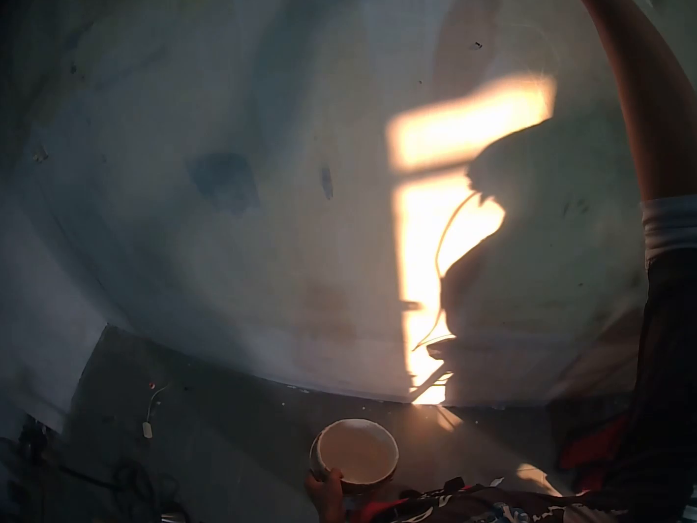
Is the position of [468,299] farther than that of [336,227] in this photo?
Yes

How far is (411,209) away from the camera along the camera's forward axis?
1.971ft

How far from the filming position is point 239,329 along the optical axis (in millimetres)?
1137

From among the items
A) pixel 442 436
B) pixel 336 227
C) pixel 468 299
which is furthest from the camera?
pixel 442 436

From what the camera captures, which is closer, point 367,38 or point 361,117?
point 367,38

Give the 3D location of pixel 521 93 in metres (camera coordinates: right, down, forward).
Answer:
(0.265, -0.272, 0.368)

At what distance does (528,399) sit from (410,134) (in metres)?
1.343

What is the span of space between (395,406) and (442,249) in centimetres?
113.8

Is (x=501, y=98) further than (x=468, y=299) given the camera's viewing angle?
No

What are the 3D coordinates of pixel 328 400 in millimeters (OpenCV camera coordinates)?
(-129, 773, 1571)

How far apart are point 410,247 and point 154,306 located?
1205 millimetres

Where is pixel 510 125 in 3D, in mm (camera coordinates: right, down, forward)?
(264, -232, 415)

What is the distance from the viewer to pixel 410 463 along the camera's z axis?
1215 millimetres

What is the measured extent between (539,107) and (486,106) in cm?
9.2

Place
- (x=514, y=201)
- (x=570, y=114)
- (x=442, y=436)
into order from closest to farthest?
1. (x=570, y=114)
2. (x=514, y=201)
3. (x=442, y=436)

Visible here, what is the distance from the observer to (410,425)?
1.372 m

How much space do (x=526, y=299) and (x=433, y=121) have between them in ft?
1.761

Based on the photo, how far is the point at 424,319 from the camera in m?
0.863

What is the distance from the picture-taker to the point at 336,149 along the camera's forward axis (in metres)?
0.535

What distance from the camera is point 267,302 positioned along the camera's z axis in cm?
96.2

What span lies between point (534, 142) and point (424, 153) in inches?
8.04

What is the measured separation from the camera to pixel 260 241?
0.772 m

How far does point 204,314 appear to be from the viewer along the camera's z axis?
112.9cm
